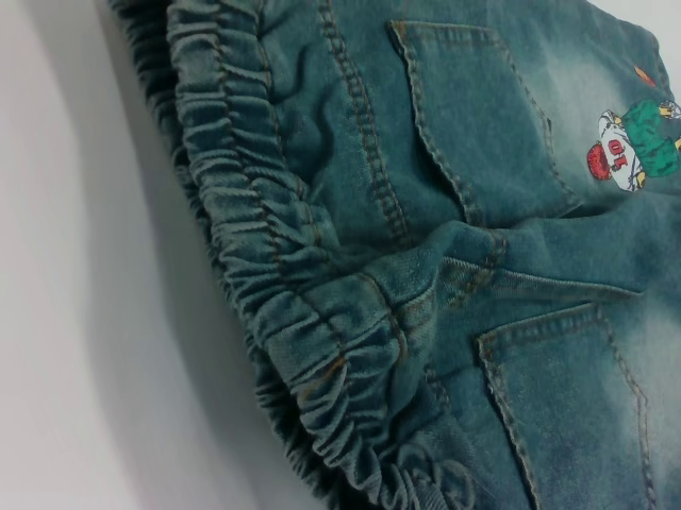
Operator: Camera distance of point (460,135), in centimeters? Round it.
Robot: 31 cm.
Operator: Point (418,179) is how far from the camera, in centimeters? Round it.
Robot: 28 cm.
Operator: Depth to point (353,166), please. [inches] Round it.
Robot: 10 in.
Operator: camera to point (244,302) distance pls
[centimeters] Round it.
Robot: 19 cm.
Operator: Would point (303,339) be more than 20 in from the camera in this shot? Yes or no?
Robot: No.
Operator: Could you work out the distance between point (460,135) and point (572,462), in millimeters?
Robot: 160 mm.
